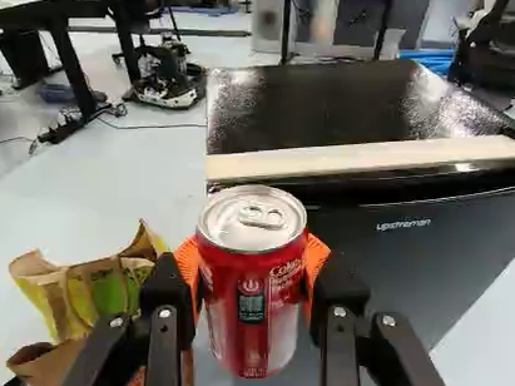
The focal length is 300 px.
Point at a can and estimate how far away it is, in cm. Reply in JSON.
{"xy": [251, 228], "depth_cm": 15.2}
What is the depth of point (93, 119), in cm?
217.7
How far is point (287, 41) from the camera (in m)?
2.94
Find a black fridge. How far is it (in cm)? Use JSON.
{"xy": [429, 234], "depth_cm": 39.7}
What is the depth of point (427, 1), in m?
2.68
